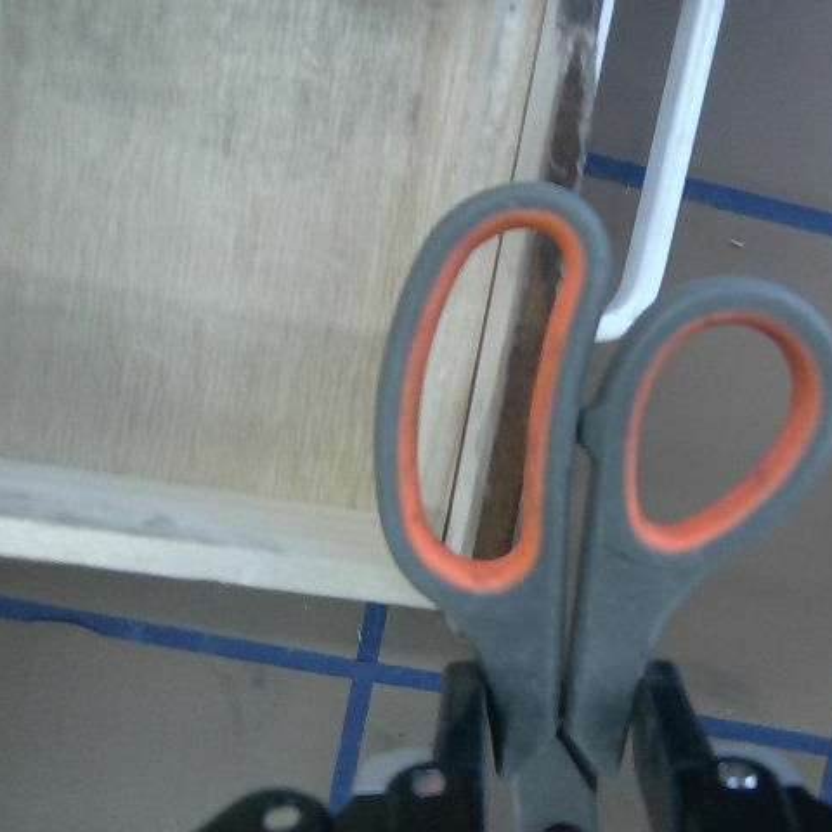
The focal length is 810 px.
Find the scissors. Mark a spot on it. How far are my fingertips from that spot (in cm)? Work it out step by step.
Where the fingertips would meet: pixel (558, 708), depth ≈ 16.0 cm
Scissors: pixel (562, 685), depth ≈ 14.7 cm
Ahead = object depth - fingertip depth = 14.7 - 16.0 = -1.3 cm
Right of the fingertips ≈ 0.0 cm
Down from the fingertips ≈ -0.9 cm
Distance = √(ahead² + right² + down²) = √((-1.3)² + 0.0² + (-0.9)²) = 1.6 cm
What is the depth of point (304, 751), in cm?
38.7
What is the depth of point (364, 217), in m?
0.312
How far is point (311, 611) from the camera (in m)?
0.377
